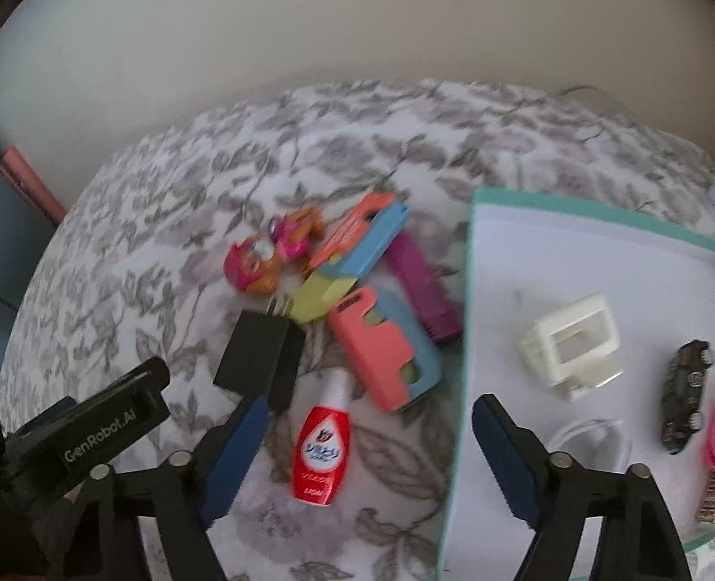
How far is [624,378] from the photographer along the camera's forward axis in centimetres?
13.2

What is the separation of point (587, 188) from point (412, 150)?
16.3 centimetres

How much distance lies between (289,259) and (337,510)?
163 mm

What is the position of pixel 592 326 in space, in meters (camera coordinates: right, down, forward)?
(0.126, 0.017, 0.131)

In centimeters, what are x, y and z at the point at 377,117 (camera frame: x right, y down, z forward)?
(2.1, -19.2, 30.5)

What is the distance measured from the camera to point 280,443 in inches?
6.44

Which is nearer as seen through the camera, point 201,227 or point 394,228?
point 394,228

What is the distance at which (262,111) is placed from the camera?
1.268ft

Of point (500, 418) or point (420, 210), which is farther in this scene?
point (420, 210)

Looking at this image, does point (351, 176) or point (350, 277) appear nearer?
point (350, 277)

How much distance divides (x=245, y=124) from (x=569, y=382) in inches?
18.30

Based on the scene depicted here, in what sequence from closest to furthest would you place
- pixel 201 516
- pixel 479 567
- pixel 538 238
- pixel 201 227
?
1. pixel 201 516
2. pixel 479 567
3. pixel 538 238
4. pixel 201 227

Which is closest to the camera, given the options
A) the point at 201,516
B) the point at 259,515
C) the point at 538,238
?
the point at 201,516

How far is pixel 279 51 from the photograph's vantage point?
0.37m

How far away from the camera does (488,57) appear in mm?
309

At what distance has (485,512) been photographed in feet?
0.39

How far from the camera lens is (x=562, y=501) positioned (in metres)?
0.05

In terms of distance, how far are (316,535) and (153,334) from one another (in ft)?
0.68

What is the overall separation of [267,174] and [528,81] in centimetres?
37.7

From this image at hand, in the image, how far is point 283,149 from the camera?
0.31 metres

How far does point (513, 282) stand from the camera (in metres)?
0.18

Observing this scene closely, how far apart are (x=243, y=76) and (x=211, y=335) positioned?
0.46 metres

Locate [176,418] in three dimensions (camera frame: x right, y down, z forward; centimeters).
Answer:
(-13.3, 9.0, 18.4)
